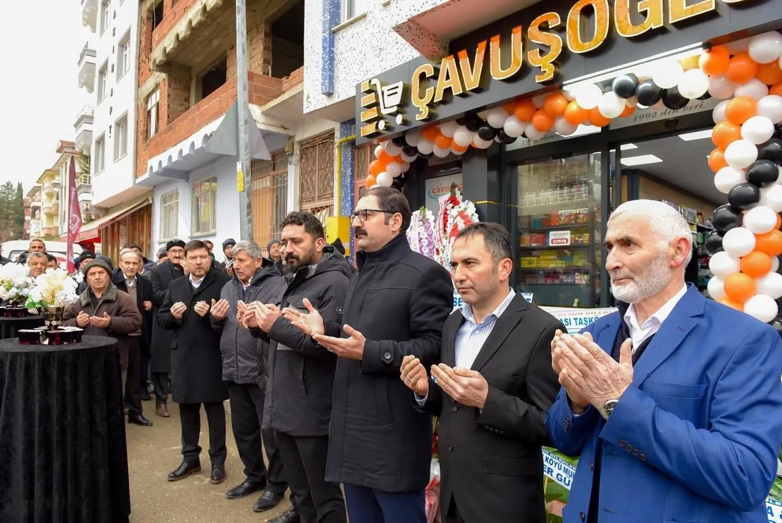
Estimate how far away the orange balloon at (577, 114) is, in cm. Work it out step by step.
Edges: (563, 114), (588, 114)
Physical size ≈ 23.4 cm
Size in pixels = 588 − 563 = 25 px
Focal length ≈ 520 px
Distance = focal length × physical size / size in pixels = 520 × 23.4 / 25 = 486.7 cm
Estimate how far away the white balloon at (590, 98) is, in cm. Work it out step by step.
Edges: (575, 95), (602, 95)
Physical size ≈ 24.8 cm
Size in pixels = 602 − 575 = 27 px
Distance = focal length × physical size / size in pixels = 520 × 24.8 / 27 = 477.6 cm
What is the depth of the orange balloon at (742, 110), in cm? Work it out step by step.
Edges: (725, 111), (756, 111)
Physical size ≈ 23.1 cm
Size in pixels = 756 − 725 = 31 px
Distance = focal length × physical size / size in pixels = 520 × 23.1 / 31 = 387.5 cm
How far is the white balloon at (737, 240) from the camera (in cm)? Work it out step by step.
Edges: (722, 242), (755, 242)
Physical size ≈ 23.5 cm
Size in pixels = 755 − 722 = 33 px
Distance = focal length × physical size / size in pixels = 520 × 23.5 / 33 = 370.3 cm
